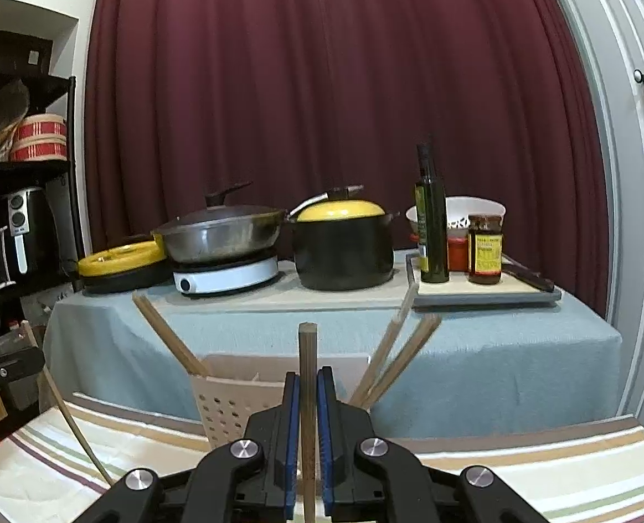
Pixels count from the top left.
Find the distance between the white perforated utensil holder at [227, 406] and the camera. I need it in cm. 30.7
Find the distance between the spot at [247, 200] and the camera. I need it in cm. 108.3
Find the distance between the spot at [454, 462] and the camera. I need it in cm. 32.5
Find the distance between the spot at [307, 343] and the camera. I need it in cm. 10.9
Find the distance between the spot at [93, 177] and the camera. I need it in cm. 106.3
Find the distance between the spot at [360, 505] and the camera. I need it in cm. 5.7
